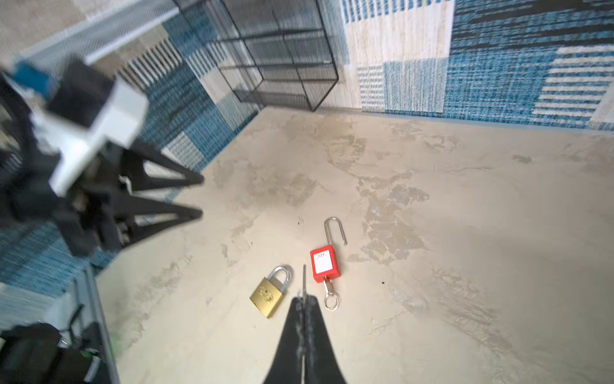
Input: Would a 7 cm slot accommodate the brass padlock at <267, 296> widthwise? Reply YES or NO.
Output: YES.
